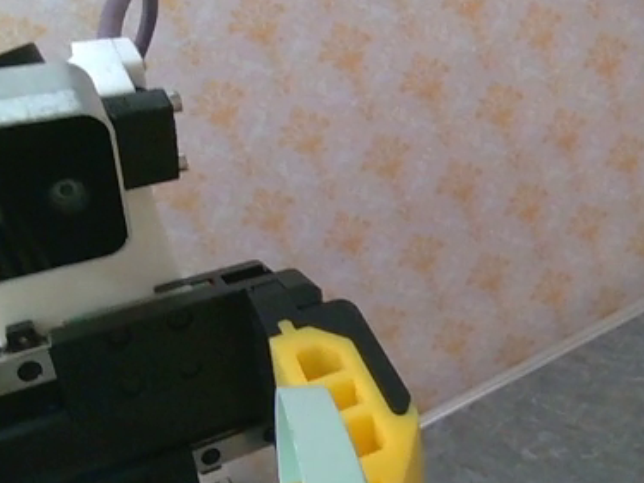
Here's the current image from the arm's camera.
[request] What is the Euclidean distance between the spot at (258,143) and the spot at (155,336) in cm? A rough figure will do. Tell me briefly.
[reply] Approximately 55 cm.
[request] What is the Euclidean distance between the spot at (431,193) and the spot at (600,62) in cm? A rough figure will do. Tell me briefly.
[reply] Approximately 25 cm.
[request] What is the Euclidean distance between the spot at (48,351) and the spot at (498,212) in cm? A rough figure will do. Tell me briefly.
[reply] Approximately 69 cm.
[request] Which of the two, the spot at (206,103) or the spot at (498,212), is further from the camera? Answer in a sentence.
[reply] The spot at (498,212) is the more distant one.
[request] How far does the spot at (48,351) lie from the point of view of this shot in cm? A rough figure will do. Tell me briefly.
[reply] Estimated at 17 cm.
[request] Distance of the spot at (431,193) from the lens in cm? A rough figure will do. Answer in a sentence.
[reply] It's roughly 77 cm from the lens.
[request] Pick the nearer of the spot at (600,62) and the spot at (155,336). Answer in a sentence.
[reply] The spot at (155,336) is closer.
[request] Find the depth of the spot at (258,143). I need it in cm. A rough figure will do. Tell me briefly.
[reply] Around 71 cm.
